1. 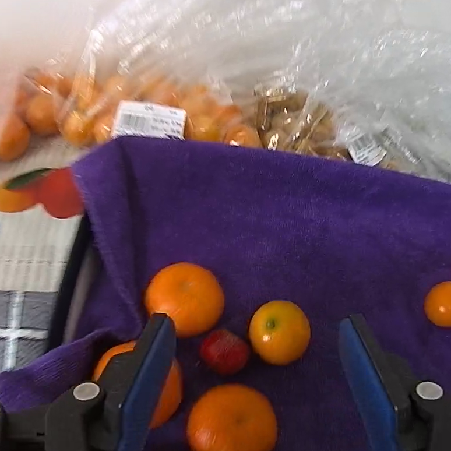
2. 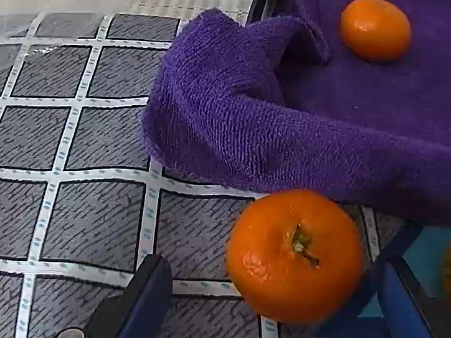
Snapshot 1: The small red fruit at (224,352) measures 2.4 centimeters across.
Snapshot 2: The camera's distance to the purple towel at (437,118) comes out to 18.6 centimeters.
